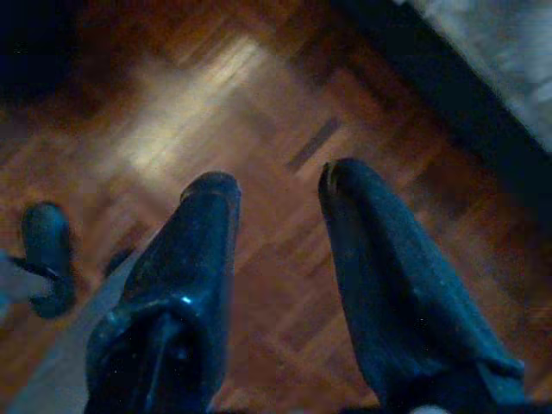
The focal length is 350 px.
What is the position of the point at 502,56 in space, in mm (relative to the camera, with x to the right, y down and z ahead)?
(292, -192, 441)

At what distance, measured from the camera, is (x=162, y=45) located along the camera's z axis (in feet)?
1.935

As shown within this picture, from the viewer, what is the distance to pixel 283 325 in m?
0.686

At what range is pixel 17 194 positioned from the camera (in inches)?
23.66

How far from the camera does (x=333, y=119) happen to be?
64.4 cm

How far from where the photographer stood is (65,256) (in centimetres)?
61.1

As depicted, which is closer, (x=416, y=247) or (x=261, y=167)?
(x=416, y=247)

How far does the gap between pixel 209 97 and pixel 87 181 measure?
0.260 meters

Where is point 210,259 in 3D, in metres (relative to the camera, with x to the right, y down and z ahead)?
(-0.011, 0.009, 0.061)

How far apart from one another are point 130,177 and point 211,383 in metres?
0.604

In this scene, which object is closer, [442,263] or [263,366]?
[442,263]

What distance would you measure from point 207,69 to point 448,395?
62.5cm

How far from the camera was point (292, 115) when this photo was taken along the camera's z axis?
634 mm

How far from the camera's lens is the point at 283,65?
61.7 centimetres

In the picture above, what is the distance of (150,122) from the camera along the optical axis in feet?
1.986

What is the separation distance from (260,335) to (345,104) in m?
0.472

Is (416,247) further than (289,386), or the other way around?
(289,386)

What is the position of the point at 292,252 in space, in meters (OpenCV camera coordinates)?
(0.034, 0.089, 0.667)

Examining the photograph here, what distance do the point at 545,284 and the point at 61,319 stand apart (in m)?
1.054

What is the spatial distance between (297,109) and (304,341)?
45.4 cm

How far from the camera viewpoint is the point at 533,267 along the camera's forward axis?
827 millimetres
